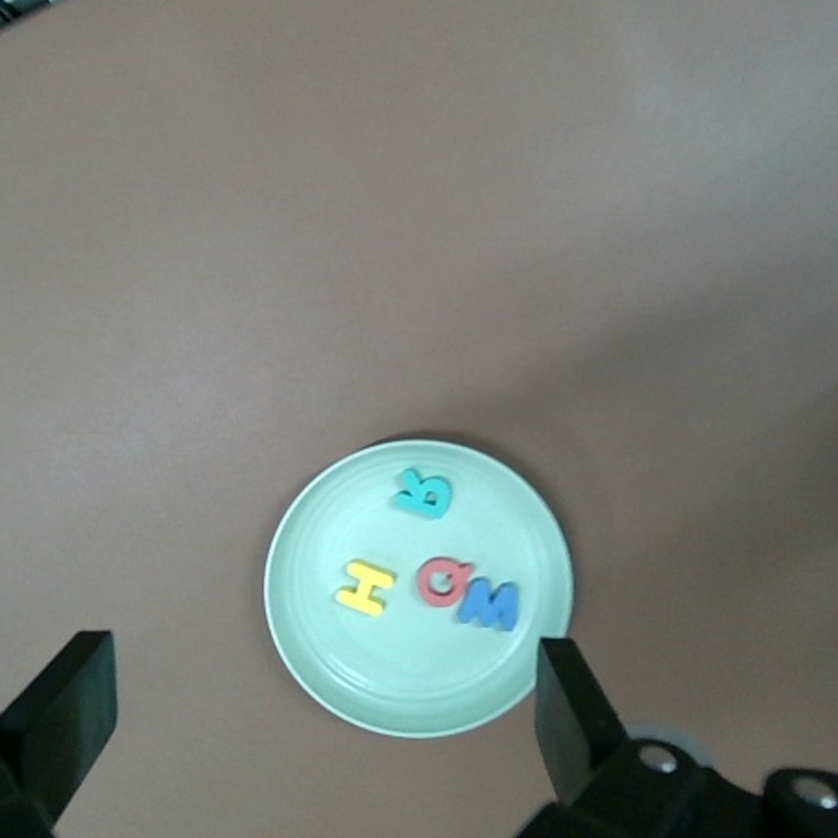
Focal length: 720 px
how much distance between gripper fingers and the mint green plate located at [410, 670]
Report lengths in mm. approx 350 mm
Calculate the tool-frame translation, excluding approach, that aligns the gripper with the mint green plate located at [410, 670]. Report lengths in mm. 35 mm right; 150 mm down
